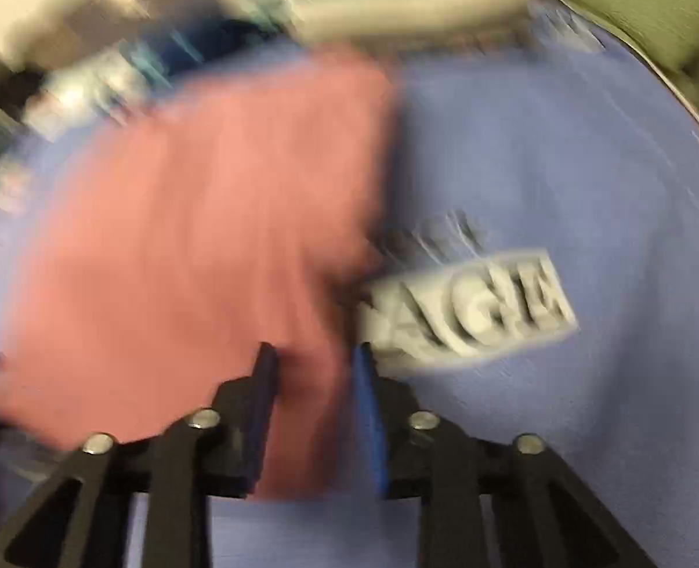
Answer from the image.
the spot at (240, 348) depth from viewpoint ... 0.137 m.
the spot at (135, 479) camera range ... 0.063 m.
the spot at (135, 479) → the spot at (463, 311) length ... 0.126 m.
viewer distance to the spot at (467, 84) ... 0.233 m.
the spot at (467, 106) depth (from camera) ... 0.216 m.
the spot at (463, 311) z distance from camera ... 0.139 m.
